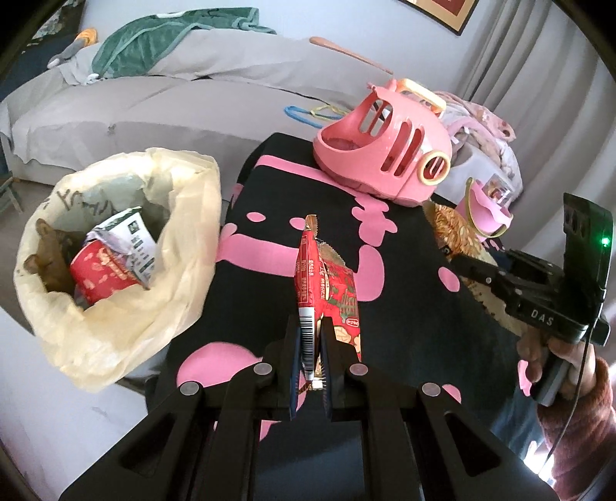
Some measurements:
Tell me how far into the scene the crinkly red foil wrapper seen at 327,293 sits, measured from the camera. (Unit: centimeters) 13.0 centimetres
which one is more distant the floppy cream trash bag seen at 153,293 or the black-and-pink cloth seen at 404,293 the black-and-pink cloth
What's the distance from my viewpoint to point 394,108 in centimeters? 23.8 centimetres
